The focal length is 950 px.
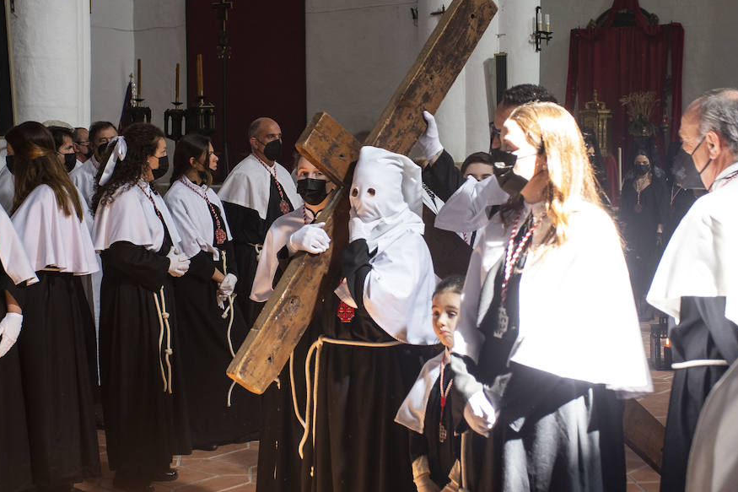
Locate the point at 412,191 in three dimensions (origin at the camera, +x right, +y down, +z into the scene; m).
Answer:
(0.17, -0.22, 3.72)

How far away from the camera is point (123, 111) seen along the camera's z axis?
10.4 meters

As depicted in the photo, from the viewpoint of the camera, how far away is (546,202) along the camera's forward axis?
288cm

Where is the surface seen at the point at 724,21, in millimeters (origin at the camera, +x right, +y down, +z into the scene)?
(5098, -3224, 13575)

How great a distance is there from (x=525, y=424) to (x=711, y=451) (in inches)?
37.6

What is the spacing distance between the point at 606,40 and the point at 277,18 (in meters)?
5.59

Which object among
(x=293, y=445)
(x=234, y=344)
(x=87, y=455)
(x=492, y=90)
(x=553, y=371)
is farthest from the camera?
(x=492, y=90)

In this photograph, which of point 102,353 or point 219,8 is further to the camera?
point 219,8

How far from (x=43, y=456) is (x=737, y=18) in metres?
11.8

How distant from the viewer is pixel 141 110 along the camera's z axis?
9.60 meters

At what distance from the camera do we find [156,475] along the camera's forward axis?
17.9 feet

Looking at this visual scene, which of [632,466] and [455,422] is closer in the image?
[455,422]

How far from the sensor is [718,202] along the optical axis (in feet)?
10.5

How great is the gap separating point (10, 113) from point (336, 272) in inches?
186

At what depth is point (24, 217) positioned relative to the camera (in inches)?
202

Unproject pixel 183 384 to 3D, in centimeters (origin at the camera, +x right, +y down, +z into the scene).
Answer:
(-110, 81, 562)

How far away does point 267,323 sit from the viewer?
11.1 ft

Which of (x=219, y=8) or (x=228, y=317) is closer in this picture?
(x=228, y=317)

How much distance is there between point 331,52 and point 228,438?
583 cm

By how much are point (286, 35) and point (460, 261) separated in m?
6.91

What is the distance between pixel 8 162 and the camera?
256 inches

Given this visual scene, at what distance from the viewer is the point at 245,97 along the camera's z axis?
38.2ft

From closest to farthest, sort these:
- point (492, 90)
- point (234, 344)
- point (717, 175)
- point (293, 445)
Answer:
point (717, 175)
point (293, 445)
point (234, 344)
point (492, 90)
